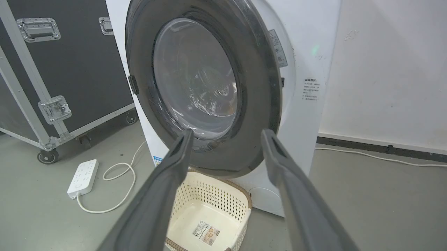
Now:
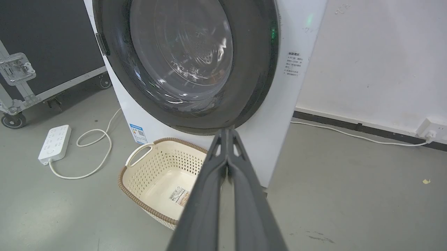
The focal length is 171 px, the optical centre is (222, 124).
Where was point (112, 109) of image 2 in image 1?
[137, 143]
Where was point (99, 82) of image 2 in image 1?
[125, 118]
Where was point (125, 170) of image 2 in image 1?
hidden
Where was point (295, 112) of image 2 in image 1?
[319, 138]
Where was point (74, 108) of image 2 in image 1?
[102, 144]
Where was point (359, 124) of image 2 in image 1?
[390, 146]
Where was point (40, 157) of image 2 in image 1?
[69, 191]
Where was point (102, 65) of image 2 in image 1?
[130, 102]
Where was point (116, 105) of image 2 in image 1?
[140, 138]
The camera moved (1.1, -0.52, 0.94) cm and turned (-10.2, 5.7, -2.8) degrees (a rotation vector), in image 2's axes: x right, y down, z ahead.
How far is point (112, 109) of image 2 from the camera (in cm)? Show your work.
Same point in image 1: (137, 143)
Lens distortion: small
Corrected for the turn = (137, 143) rotated by (10.2, -5.7, 2.8) degrees = (115, 108)
Disparity in x = 115 - 112 = 3 px, too small to triangulate
Depth: about 106.3 cm
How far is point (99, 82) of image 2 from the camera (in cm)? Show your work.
Same point in image 1: (125, 118)
Lens distortion: small
Corrected for the turn = (125, 118) rotated by (10.2, -5.7, 2.8) degrees = (99, 80)
Disparity in y = 80 - 82 = -2 px, too small to triangulate
Depth: about 123.3 cm
